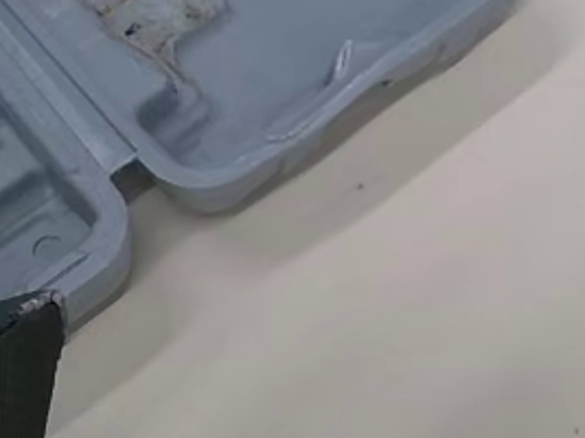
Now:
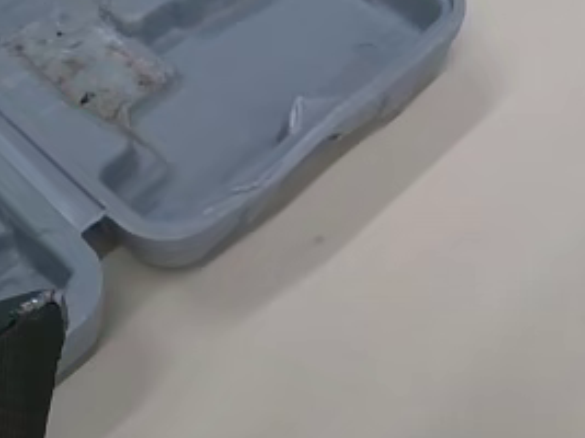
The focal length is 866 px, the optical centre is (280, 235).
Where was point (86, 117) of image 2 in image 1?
[126, 51]
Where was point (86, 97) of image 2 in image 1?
[132, 28]
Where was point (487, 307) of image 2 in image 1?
[532, 275]
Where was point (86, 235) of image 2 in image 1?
[115, 177]
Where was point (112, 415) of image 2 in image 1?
[134, 359]
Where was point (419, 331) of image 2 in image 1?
[456, 296]
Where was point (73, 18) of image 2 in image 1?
out of view
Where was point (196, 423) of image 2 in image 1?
[216, 374]
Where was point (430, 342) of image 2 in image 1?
[466, 308]
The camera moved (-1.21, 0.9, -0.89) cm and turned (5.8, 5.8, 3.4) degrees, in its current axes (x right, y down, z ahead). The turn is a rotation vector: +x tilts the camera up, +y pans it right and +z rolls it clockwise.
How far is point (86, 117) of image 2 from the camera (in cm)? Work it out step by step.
Match in image 1: (126, 51)
Lens distortion: small
Corrected for the turn = (126, 51) rotated by (-5.8, -5.8, -3.4) degrees = (29, 150)
Disparity in x = 29 − 86 = -57 px
Pixels from centre = 29 − 280 = -251 px
Depth = (focal length × move right − pixels from centre × move ahead) ÷ disparity = (866 × (-1.21) − (-251) × (-0.89)) ÷ (-57) = (-1047.86 − 223.39) ÷ (-57) = -1271.25 ÷ (-57) = 22.3 cm
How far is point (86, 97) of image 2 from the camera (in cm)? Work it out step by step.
Match in image 1: (132, 28)
Lens distortion: small
Corrected for the turn = (132, 28) rotated by (-5.8, -5.8, -3.4) degrees = (34, 127)
Disparity in x = 34 − 86 = -52 px
Pixels from centre = 34 − 280 = -246 px
Depth = (focal length × move right − pixels from centre × move ahead) ÷ disparity = (866 × (-1.21) − (-246) × (-0.89)) ÷ (-52) = (-1047.86 − 218.94) ÷ (-52) = -1266.8 ÷ (-52) = 24.4 cm
